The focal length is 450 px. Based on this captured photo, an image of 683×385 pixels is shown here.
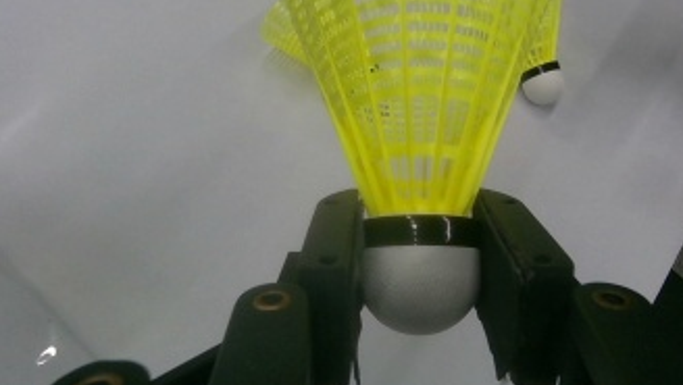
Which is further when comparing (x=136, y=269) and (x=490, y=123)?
(x=136, y=269)

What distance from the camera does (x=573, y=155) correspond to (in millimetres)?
296

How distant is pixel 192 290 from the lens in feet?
0.763

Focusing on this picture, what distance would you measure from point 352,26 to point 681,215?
30.8 centimetres

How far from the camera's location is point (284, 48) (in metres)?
0.275

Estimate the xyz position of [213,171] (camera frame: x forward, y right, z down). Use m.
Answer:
(0.259, -0.071, -0.012)

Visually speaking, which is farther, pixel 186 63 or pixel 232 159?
pixel 186 63

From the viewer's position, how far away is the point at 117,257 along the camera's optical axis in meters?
0.234

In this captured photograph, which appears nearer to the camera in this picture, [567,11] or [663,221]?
[663,221]

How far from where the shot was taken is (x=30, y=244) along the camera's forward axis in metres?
0.232

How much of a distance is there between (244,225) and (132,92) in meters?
0.106

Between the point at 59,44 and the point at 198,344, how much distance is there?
19.6 cm

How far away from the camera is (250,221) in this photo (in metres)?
0.250

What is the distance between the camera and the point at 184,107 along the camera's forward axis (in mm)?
273

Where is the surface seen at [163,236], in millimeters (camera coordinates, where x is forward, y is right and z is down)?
(242, -92, 23)

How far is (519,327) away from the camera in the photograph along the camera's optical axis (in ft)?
0.241

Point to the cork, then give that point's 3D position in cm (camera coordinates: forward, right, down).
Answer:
[421,286], at (8.7, 1.6, 1.8)
